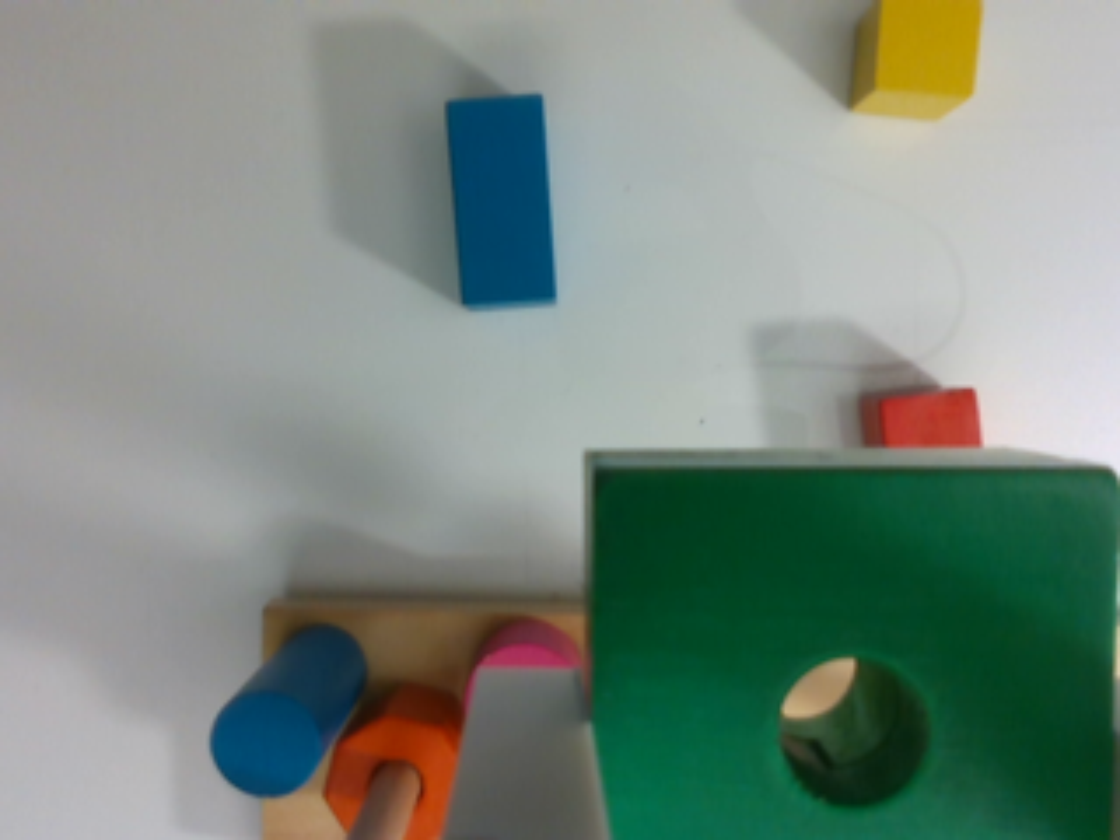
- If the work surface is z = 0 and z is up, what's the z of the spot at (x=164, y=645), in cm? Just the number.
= 0.0
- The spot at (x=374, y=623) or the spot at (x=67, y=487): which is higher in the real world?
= spot at (x=374, y=623)
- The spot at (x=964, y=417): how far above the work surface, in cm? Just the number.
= 2.8
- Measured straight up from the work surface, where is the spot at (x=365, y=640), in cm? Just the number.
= 2.1
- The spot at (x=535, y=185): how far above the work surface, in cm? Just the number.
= 2.7
